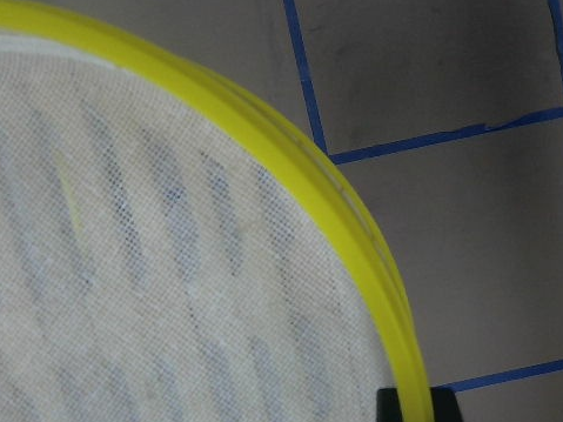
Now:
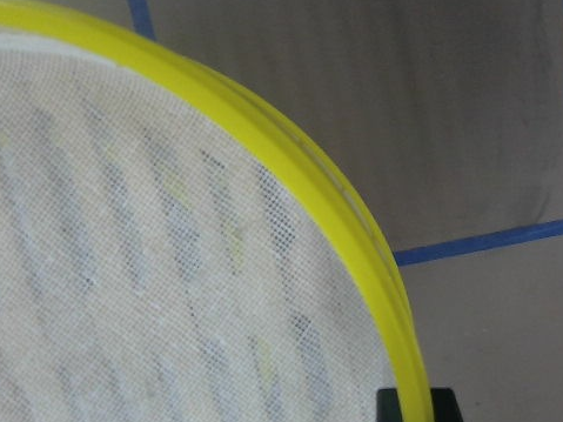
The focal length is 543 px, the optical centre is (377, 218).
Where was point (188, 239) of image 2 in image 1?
moved
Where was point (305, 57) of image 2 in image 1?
hidden
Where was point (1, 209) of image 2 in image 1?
moved
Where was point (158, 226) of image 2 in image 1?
moved
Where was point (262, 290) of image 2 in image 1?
moved
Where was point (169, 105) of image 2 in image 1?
moved
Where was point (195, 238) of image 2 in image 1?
moved
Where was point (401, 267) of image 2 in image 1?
hidden
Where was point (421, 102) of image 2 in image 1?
hidden
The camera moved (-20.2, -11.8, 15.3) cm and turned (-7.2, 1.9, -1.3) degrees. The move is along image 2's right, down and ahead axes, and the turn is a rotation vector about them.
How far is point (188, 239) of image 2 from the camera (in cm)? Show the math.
Same point in image 1: it moved, so can't triangulate
Depth: about 14.8 cm
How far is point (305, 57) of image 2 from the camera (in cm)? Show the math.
Same point in image 1: hidden, so can't triangulate
Depth: about 30.7 cm
